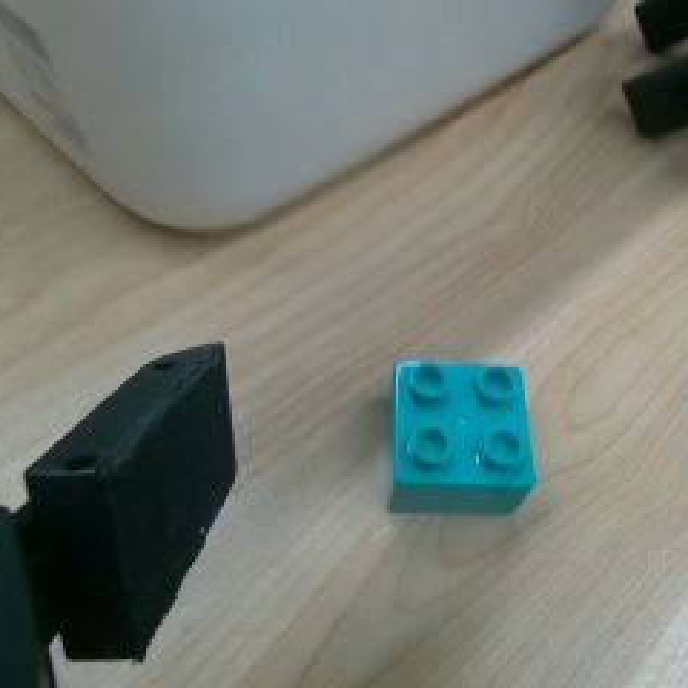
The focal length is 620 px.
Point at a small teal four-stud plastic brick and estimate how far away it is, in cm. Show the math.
Pixel: (460, 457)
Endpoints: (462, 362), (462, 511)
Apparent span = 511 - 362 = 149 px
Actual span ≈ 3.5 cm
Distance from the camera = focal length * actual span / apparent span = 620 * 3.5 / 149 = 14.6 cm
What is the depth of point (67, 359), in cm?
16.2
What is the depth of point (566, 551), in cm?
14.8
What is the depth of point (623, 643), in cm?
13.8
